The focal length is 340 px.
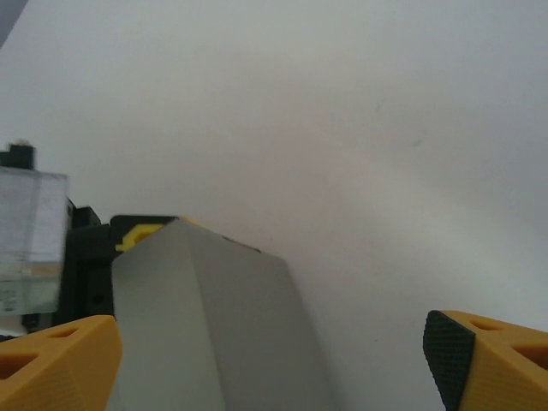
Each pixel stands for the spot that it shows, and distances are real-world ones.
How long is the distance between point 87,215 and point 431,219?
197 millimetres

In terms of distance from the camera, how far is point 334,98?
0.24m

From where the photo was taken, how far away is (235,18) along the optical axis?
0.29 metres

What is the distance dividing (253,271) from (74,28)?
400 mm

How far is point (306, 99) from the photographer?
9.78 inches

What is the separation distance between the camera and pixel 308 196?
0.23m

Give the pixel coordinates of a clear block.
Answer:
[30, 247]

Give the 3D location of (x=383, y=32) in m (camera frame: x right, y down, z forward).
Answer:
(0.076, -0.123, 0.236)

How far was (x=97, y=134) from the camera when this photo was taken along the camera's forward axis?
33.4 centimetres

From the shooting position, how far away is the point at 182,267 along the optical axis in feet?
0.43

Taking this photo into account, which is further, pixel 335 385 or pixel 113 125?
pixel 113 125

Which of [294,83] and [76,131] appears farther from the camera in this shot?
[76,131]

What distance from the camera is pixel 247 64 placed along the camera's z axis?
27.8cm

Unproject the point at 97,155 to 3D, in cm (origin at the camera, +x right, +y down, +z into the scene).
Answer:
(-17.6, -4.9, 32.7)

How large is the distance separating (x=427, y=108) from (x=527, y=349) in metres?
0.17

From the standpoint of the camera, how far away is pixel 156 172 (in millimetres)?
291

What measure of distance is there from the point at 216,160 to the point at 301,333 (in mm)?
148

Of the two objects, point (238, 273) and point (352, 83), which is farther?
point (352, 83)
